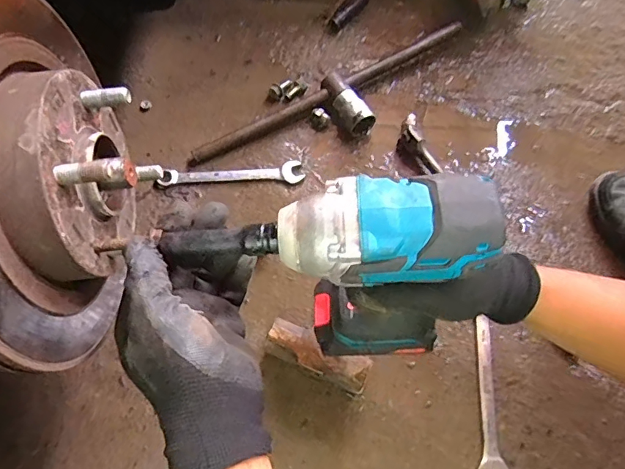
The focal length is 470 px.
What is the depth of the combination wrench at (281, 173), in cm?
66.2
